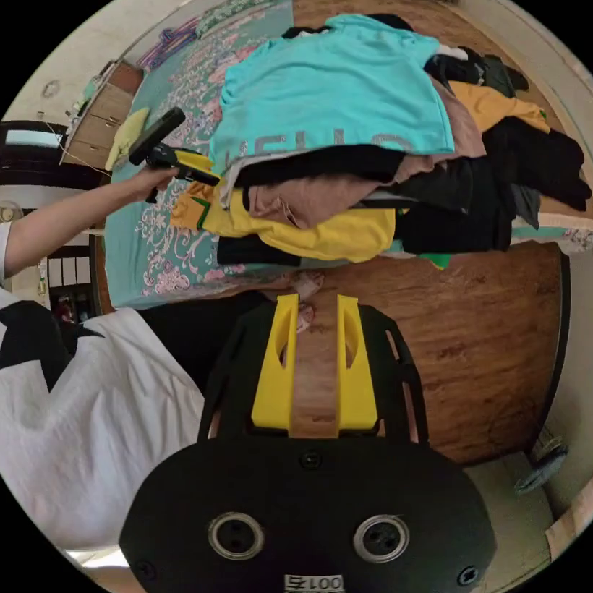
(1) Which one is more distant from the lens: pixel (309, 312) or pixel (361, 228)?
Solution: pixel (309, 312)
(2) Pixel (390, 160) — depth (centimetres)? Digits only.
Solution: 35.8
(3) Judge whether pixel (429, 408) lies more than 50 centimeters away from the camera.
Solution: Yes.
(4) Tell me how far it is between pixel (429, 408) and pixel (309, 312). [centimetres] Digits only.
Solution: 108.2
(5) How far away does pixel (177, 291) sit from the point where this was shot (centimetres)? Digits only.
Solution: 75.5
